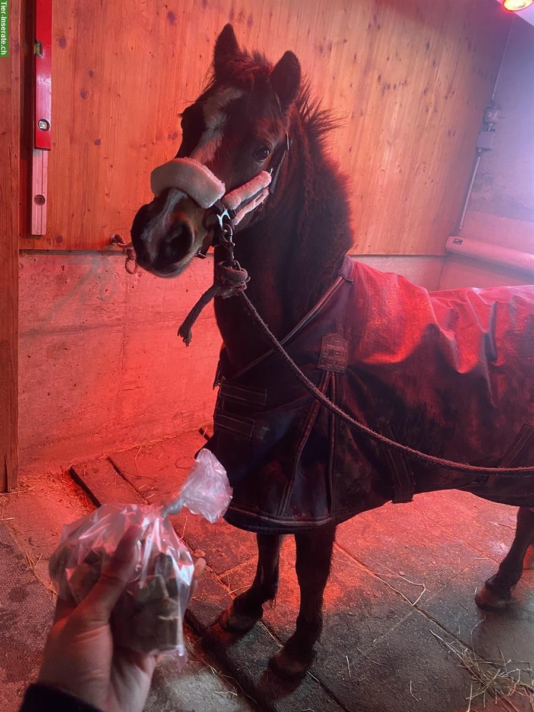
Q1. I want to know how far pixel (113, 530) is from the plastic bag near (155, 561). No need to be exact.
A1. ~5 centimeters

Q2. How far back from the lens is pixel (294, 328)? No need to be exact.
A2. ~80 centimeters

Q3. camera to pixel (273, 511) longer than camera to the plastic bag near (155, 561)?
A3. yes

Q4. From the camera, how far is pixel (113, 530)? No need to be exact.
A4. ~55 centimeters

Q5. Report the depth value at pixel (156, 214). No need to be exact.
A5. ~70 centimeters

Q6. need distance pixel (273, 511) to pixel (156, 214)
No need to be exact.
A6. ~42 centimeters

